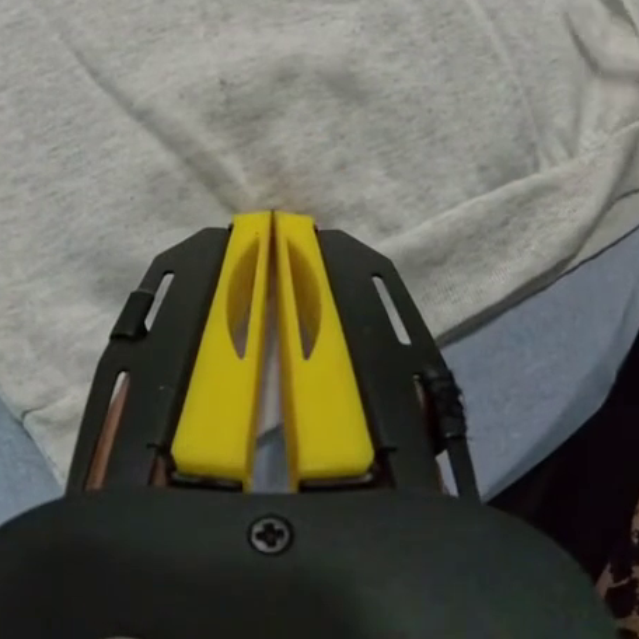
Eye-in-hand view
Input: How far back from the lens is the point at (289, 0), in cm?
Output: Depth: 15.1 cm.
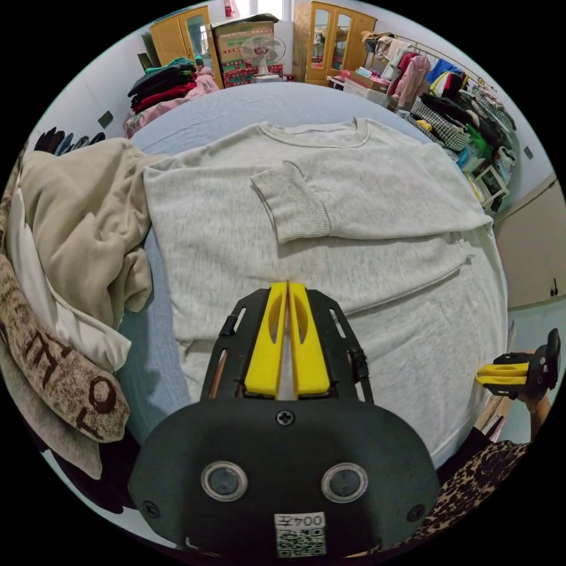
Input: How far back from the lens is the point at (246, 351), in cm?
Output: Depth: 7.3 cm.
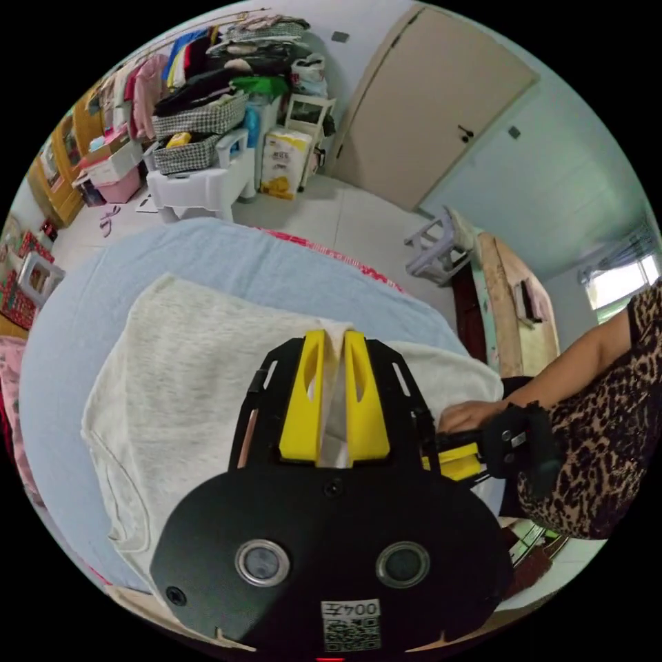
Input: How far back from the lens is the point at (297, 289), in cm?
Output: Depth: 21.4 cm.
